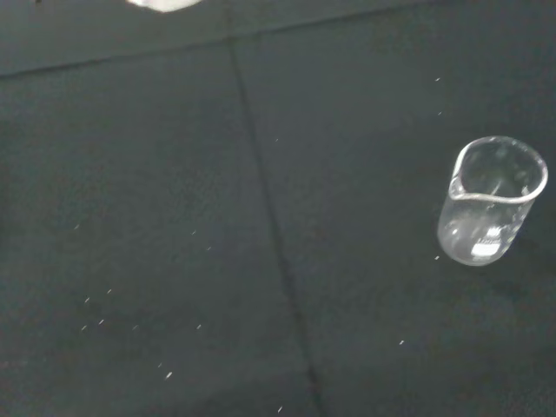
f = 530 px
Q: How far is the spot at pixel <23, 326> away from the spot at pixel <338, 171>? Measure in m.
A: 0.256 metres.
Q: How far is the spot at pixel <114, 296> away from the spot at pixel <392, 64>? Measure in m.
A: 0.328 metres.
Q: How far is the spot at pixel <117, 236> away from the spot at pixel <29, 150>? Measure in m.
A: 0.130 metres.
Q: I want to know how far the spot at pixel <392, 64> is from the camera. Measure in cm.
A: 50.8 centimetres.
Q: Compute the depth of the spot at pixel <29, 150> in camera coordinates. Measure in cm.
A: 46.0 centimetres.
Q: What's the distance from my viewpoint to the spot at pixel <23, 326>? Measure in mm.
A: 362 millimetres.
